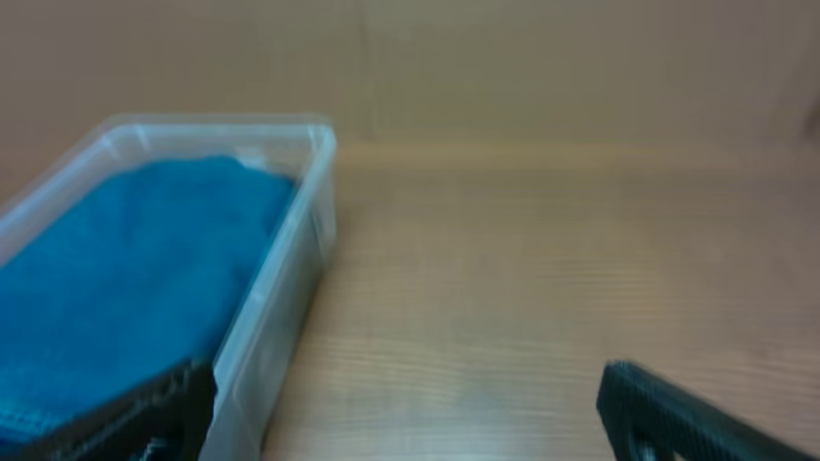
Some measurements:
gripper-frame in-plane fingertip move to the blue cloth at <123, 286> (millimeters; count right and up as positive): [-225, -106]
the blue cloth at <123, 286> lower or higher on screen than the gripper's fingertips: higher
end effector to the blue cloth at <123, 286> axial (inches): 8.1
